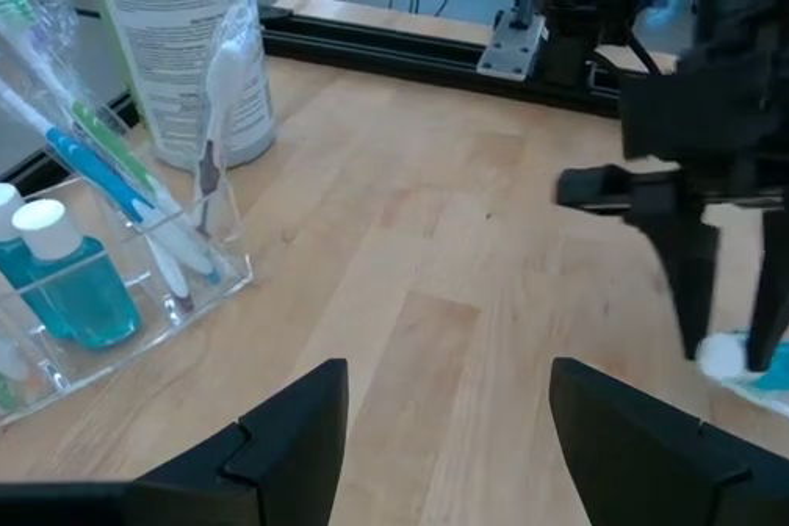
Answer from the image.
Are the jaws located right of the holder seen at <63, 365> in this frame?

Yes

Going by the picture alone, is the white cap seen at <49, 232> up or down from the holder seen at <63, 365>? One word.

up

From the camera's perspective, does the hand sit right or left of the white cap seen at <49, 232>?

right

